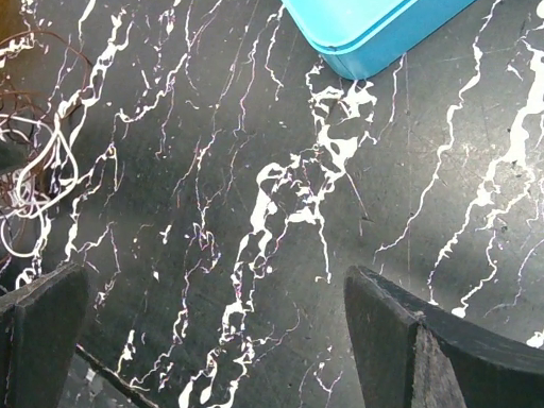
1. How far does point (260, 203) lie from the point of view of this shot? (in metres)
0.329 m
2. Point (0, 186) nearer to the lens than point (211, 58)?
no
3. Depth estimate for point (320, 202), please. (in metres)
0.312 m
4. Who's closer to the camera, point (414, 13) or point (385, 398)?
point (385, 398)
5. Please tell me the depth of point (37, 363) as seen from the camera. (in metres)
0.106 m
